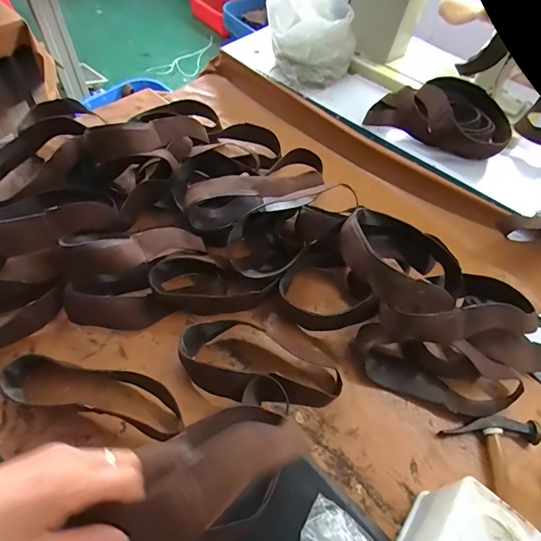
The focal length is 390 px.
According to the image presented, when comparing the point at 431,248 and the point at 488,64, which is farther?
the point at 488,64

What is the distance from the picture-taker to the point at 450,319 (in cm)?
57.1

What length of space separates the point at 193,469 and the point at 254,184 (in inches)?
20.63

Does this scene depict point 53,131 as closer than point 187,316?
No

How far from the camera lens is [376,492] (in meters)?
0.562

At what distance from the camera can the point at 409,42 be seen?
1.043 metres

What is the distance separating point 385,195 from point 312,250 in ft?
1.247

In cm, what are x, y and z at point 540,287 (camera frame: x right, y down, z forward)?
(56.1, 3.5, 81.8)

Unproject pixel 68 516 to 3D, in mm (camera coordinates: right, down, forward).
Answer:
(-140, 170, 271)

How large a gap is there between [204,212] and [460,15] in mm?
930

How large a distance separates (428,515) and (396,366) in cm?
22.4

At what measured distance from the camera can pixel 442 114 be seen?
2.705ft

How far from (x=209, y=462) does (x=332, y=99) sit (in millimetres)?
928

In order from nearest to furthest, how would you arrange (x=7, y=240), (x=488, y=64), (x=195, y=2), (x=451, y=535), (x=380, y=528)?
(x=451, y=535) < (x=380, y=528) < (x=7, y=240) < (x=488, y=64) < (x=195, y=2)

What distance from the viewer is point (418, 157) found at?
2.904 ft

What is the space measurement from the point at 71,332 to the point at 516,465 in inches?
29.07

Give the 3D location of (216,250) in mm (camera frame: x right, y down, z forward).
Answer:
(-103, -39, 757)

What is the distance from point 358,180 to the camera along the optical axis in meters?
0.989

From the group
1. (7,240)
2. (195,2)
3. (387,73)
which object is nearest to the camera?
(7,240)

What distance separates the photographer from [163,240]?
2.267 ft

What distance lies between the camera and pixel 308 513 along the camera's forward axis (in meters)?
0.517

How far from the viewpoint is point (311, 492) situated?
1.731 feet

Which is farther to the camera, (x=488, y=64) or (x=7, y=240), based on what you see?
(x=488, y=64)
